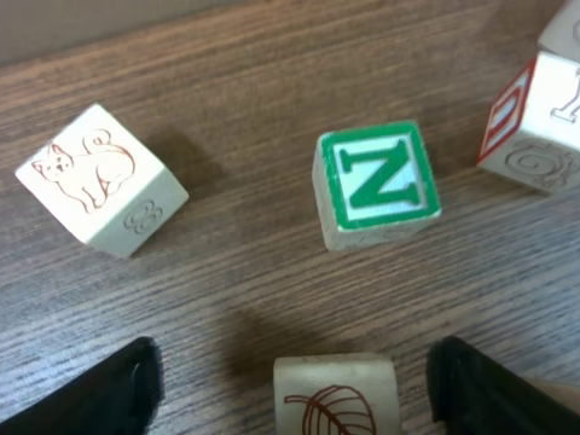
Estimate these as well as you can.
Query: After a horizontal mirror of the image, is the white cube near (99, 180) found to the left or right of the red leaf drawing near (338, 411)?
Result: Right.
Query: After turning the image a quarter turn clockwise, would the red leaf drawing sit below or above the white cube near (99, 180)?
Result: Below.
